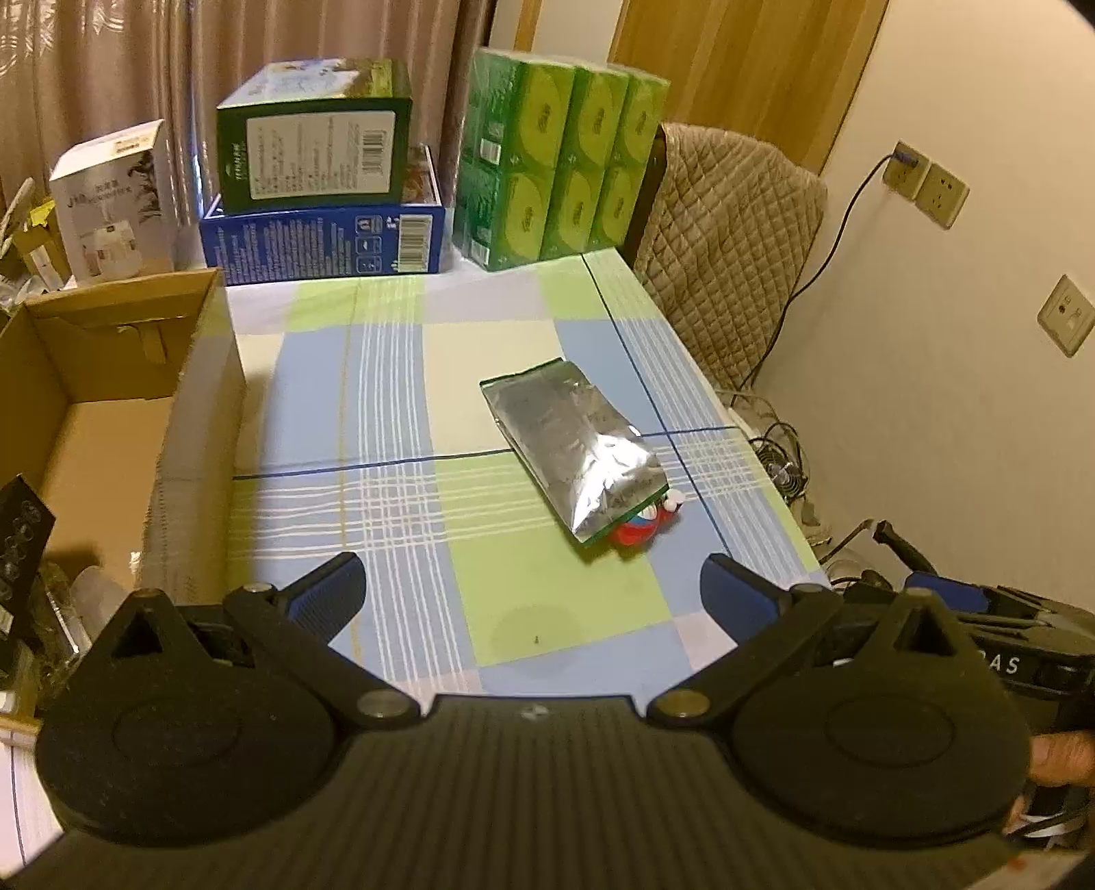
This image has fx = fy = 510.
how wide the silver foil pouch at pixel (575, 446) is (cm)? Just about 8.2 centimeters.
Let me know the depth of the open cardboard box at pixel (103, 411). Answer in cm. The depth is 35.3 centimeters.
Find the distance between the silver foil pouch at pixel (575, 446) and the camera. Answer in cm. 37.7 centimeters or so.
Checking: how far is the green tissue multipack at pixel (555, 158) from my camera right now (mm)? Around 532 millimeters.
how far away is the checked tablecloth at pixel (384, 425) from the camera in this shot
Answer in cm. I'd say 42.2 centimeters.
